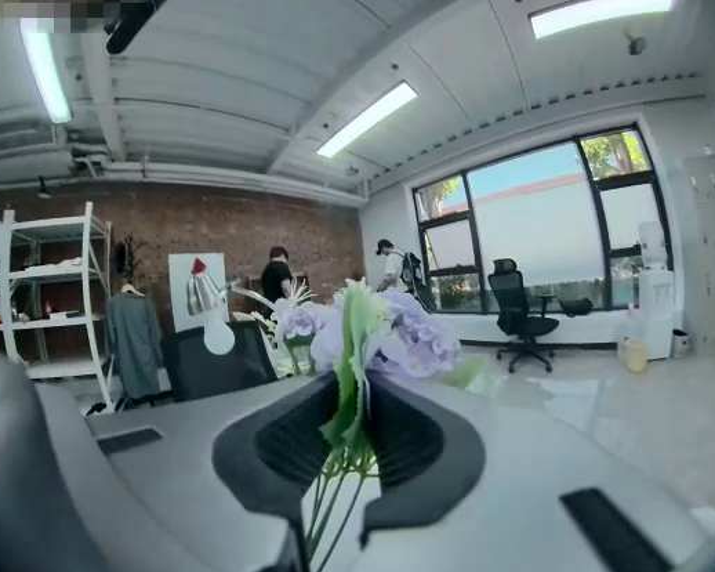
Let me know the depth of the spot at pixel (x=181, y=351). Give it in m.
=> 0.73 metres
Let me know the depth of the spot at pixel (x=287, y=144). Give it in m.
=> 2.03 metres
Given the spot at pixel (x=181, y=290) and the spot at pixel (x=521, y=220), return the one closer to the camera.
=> The spot at pixel (x=181, y=290)
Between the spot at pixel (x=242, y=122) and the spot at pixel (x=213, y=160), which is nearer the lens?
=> The spot at pixel (x=242, y=122)
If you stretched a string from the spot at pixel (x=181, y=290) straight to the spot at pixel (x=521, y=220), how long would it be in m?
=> 4.00 metres
